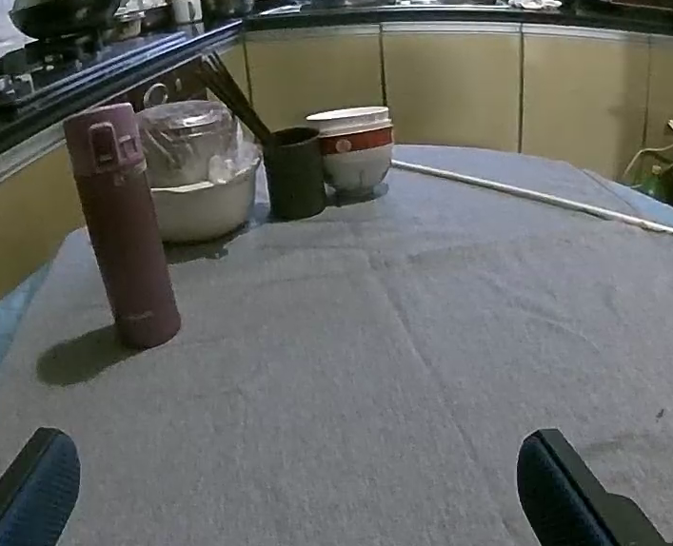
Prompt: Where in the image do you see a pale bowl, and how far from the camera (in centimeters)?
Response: (199, 197), 66.4 cm

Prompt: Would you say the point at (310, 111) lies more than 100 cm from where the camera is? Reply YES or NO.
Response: YES

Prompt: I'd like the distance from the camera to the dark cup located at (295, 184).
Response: About 74.0 cm

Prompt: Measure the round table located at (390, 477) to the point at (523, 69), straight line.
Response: About 155.9 cm

